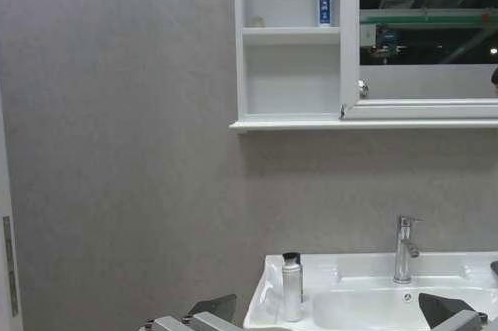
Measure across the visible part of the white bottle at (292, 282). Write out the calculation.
Physical span ~ 14.8 cm
Edge pixels: (292, 253), (292, 321)
Span in pixels = 321 - 253 = 68 px
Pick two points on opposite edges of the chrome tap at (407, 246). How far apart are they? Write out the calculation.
Physical span ~ 18.9 cm
Edge pixels: (405, 284), (410, 217)
Span in pixels = sqrt((410 - 405)**2 + (284 - 217)**2) = 67 px
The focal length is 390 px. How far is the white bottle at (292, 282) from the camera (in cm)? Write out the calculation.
Depth = focal length * physical span / span in pixels = 390 * 14.8 / 68 = 84.9 cm
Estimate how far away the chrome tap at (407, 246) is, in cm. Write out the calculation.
Depth = focal length * physical span / span in pixels = 390 * 18.9 / 67 = 110.0 cm
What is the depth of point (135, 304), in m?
1.161
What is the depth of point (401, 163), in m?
1.122
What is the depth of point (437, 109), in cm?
99.5
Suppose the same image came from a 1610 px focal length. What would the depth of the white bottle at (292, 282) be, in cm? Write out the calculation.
Depth = focal length * physical span / span in pixels = 1610 * 14.8 / 68 = 350.4 cm
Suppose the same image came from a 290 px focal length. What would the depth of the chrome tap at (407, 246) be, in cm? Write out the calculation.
Depth = focal length * physical span / span in pixels = 290 * 18.9 / 67 = 81.8 cm
